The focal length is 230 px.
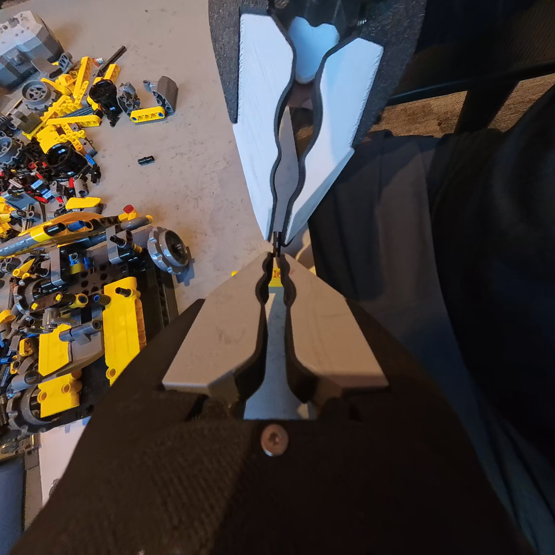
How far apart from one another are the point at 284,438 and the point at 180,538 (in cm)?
2.3

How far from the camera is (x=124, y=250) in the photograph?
6.87 inches

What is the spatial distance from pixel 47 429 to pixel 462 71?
1.621ft

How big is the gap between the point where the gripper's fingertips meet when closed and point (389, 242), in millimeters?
169

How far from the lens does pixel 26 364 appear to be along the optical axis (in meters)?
0.19

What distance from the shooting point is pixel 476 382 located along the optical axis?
0.21 metres

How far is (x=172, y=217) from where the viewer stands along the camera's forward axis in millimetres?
221

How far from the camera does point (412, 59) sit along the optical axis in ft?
0.87

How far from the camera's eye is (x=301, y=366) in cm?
6.9

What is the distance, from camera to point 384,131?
33.1cm

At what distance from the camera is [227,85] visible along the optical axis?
111mm

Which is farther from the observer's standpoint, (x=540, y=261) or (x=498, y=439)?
(x=498, y=439)

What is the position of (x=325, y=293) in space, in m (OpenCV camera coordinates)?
(0.020, 0.007, 0.099)

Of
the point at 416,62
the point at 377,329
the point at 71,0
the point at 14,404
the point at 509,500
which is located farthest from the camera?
the point at 71,0

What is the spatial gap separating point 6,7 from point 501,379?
923 mm

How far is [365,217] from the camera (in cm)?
28.0

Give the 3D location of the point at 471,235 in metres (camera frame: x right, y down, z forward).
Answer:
(0.165, -0.036, 0.198)

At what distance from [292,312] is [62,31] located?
557 mm

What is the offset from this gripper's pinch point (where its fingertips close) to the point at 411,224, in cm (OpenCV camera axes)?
(14.9, -4.4, 10.7)

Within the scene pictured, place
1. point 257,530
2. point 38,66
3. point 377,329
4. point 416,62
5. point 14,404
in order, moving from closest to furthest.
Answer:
point 257,530
point 377,329
point 14,404
point 416,62
point 38,66

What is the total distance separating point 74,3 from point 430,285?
64.8cm

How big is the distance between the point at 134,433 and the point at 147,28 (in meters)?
0.47

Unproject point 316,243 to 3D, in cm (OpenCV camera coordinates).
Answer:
(4.9, -4.4, 29.7)

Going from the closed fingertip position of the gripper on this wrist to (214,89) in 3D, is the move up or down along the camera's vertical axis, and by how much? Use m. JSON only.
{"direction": "up", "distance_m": 0.195}

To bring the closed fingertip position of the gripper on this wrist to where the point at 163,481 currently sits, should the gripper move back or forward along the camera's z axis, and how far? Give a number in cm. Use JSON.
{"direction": "back", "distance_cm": 10.8}

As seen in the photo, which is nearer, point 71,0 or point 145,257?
point 145,257

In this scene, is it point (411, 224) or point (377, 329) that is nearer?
point (377, 329)
